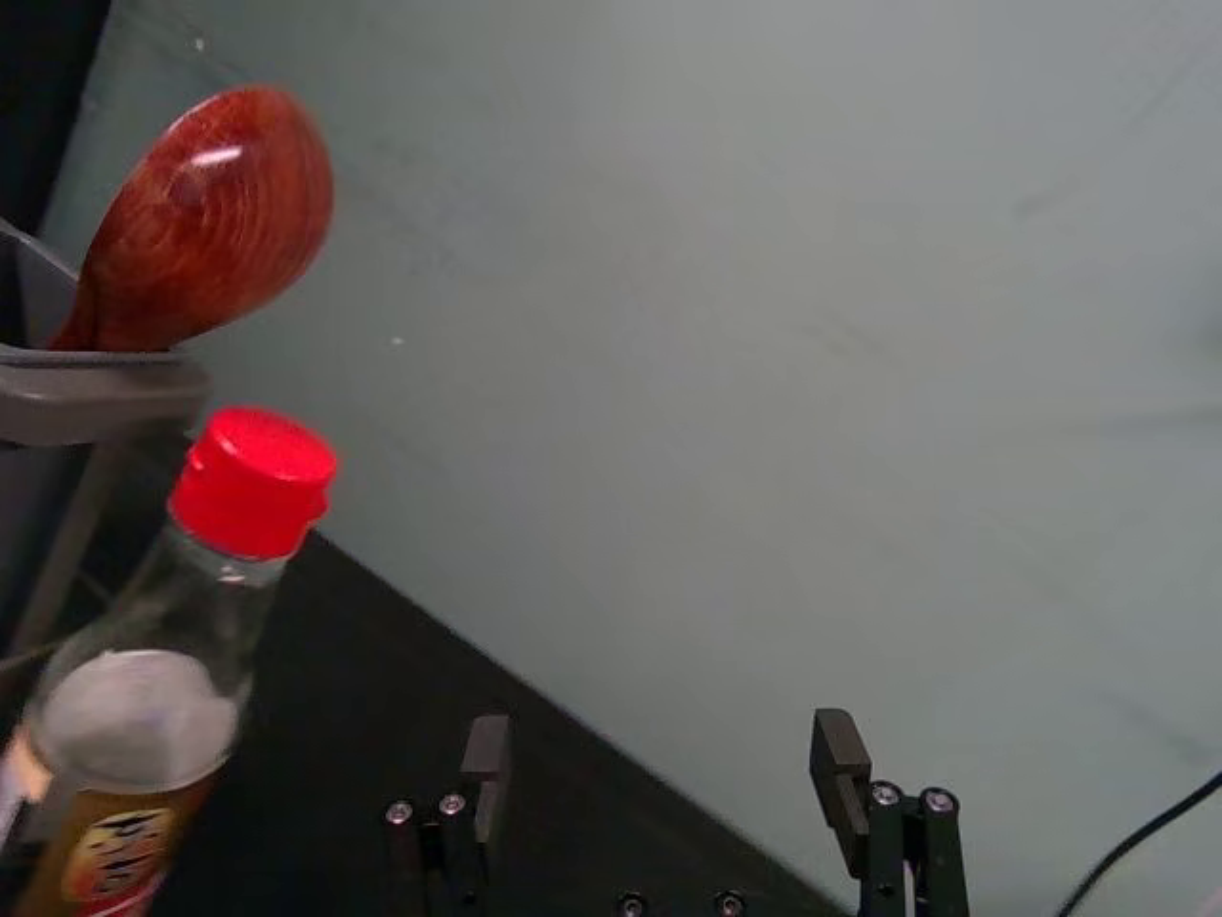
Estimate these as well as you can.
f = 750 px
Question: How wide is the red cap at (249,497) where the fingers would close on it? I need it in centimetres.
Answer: 3.0 cm

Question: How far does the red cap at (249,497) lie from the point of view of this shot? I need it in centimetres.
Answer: 16.0 cm

